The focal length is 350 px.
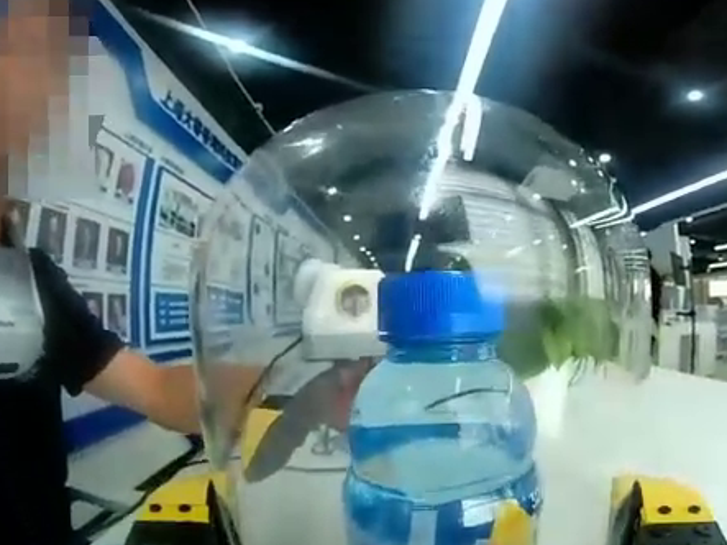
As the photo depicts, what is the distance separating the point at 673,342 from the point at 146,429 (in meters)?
4.675

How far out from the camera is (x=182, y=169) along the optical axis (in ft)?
7.086

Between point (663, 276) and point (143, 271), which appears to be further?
point (663, 276)

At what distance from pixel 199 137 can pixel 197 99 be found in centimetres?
30.4

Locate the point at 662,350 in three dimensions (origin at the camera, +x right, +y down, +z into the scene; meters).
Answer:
(3.104, 0.747, 2.585)

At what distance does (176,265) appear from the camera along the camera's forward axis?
2133 mm

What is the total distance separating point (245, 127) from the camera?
305.0cm

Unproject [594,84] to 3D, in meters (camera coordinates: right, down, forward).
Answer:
(1.755, -1.619, 2.059)

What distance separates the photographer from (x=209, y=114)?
242.6 cm

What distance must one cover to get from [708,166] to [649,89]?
4.785ft

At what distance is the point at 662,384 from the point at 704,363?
332.2 centimetres

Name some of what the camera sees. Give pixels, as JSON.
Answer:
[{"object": "dome", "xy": [314, 238]}]

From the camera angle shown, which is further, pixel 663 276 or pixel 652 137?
pixel 663 276

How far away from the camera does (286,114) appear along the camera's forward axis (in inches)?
123.00

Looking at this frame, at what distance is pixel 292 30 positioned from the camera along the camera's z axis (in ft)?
6.842

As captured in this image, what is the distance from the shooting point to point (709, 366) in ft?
7.418

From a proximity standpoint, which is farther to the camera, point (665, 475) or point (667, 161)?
point (667, 161)

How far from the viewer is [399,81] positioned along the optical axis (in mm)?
2599
